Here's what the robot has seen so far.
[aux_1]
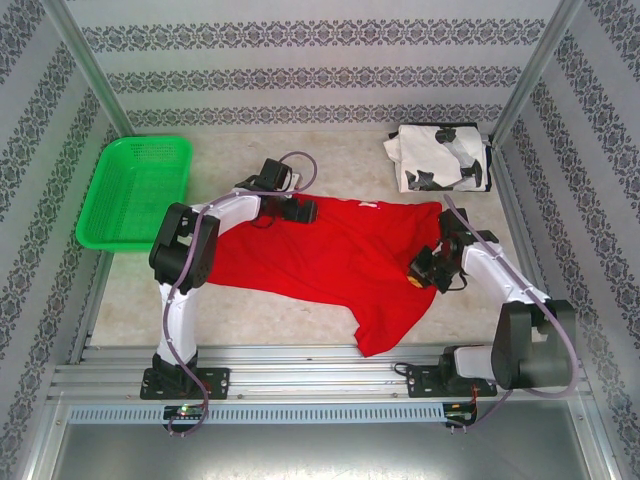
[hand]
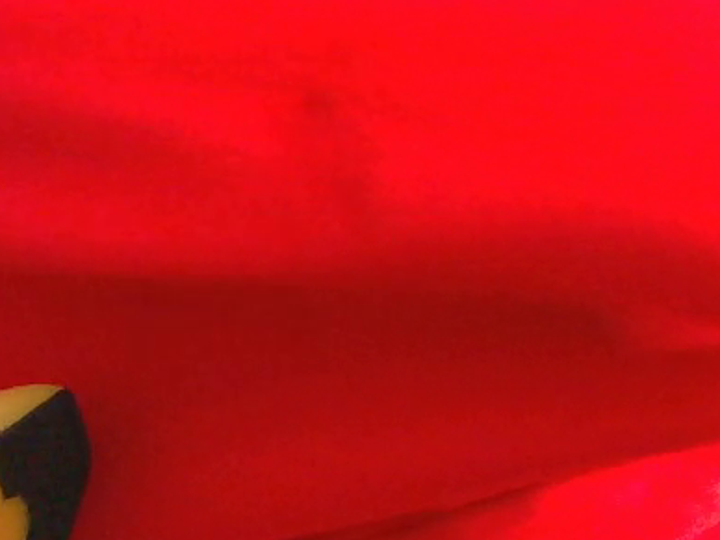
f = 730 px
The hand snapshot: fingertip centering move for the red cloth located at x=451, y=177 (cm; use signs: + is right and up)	+0, +2
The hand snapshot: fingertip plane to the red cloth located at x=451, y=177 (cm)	3
